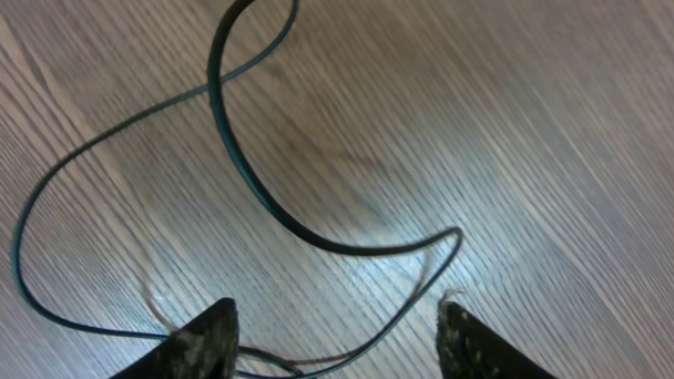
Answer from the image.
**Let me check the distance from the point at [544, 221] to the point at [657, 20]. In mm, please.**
146 millimeters.

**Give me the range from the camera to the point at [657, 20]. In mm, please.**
227 millimeters.

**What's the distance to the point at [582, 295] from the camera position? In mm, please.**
240 millimeters.

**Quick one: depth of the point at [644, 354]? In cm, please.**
24.3 centimeters.

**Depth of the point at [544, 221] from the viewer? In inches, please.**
9.3 inches.

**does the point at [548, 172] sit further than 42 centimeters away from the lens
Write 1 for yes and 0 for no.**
0

